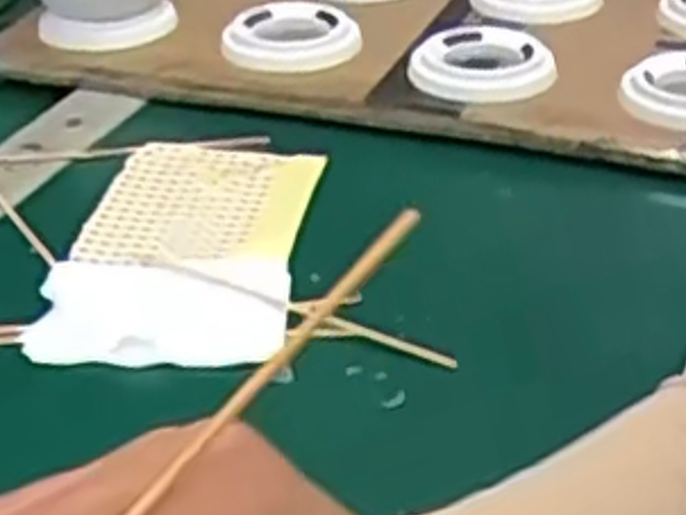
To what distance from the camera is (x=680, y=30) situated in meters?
0.719

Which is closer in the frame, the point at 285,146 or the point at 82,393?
the point at 82,393

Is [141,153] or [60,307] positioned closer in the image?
[60,307]

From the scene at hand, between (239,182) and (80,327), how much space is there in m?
0.141

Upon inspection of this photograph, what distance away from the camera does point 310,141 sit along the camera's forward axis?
64.4 cm

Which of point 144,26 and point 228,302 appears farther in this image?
point 144,26

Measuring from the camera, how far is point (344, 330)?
50.8 cm

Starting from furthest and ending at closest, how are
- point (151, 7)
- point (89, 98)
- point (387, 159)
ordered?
point (151, 7) > point (89, 98) > point (387, 159)

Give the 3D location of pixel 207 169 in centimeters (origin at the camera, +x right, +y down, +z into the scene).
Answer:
(-6.3, -4.1, 62.9)

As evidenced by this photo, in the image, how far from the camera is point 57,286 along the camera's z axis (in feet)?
1.733

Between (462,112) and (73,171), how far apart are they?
18.5 centimetres

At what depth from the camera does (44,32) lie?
2.439 ft

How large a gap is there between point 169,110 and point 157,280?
178 mm

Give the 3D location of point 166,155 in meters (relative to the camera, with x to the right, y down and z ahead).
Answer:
(-0.083, -0.048, 0.638)

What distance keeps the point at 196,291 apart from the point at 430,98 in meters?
0.191

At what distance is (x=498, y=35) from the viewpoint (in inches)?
27.39

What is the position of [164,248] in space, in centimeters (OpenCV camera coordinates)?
(-7.4, -0.4, 56.1)

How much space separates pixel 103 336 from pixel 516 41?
0.970 ft

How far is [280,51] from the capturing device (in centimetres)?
69.9

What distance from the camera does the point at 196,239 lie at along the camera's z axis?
1.863ft

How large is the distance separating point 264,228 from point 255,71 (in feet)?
0.452

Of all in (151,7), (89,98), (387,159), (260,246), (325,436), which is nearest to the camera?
(325,436)

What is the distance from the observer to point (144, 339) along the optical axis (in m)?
0.494
